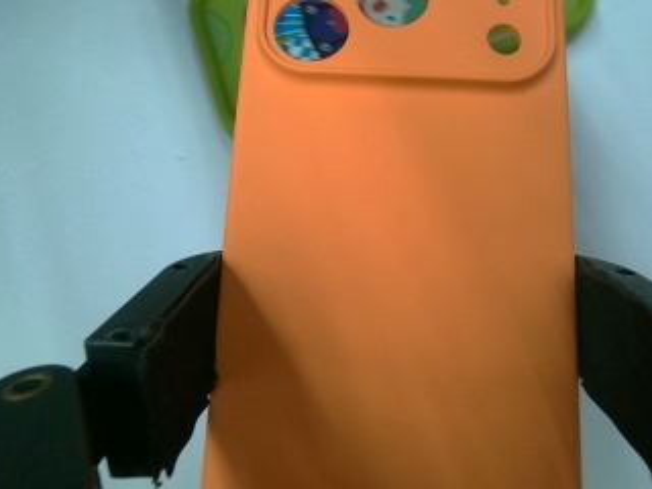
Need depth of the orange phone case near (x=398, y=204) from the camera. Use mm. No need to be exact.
83 millimeters

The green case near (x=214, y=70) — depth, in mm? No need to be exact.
175 millimeters

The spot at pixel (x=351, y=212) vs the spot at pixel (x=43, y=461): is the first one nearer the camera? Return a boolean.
false

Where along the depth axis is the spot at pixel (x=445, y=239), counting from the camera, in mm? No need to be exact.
82 millimeters

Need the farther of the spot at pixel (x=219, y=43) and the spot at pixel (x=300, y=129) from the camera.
the spot at pixel (x=219, y=43)

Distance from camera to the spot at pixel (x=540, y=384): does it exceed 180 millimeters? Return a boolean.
false

